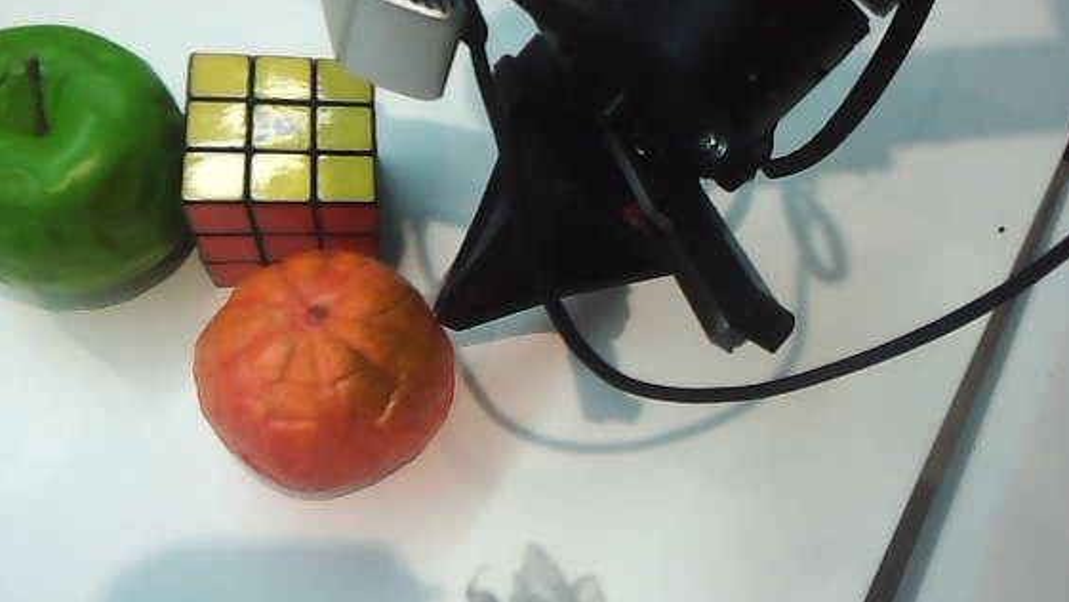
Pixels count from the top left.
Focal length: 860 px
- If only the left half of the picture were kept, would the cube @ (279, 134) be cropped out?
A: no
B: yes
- A
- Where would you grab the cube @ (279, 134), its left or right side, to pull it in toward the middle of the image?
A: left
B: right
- B
